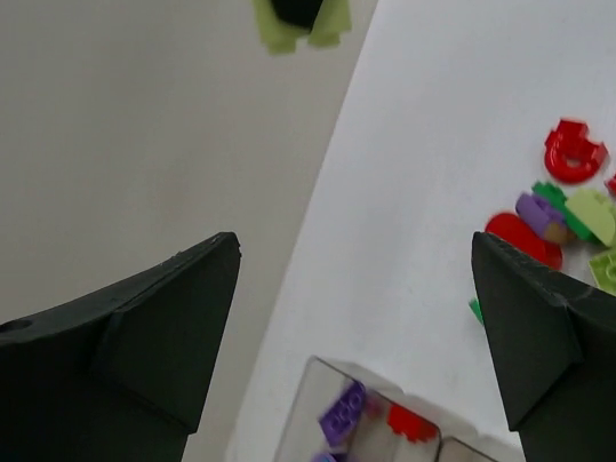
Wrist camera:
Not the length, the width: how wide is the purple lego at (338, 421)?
30 millimetres.
